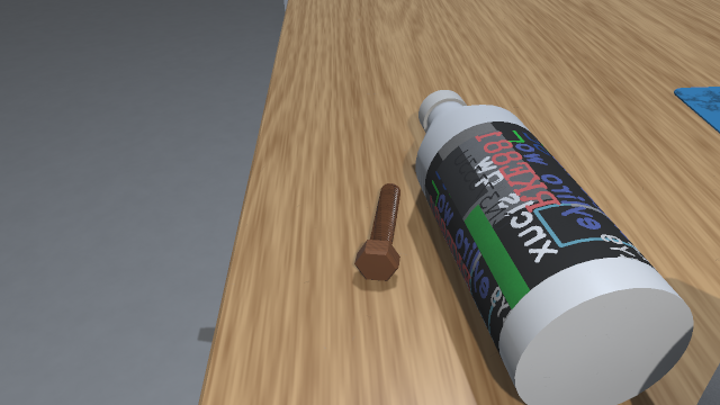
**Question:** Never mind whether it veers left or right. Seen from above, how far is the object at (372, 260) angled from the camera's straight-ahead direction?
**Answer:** 10°

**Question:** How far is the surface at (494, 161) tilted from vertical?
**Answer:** 70°

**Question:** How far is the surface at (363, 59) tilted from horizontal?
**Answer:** 0°

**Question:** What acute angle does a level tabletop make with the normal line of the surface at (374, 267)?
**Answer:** 0°

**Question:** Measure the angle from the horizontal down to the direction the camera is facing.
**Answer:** 35°

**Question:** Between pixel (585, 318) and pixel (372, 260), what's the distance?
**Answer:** 11.0 centimetres

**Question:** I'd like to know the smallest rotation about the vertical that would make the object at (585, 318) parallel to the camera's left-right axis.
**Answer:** 81°

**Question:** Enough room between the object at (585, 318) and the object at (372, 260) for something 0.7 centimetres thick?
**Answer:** yep

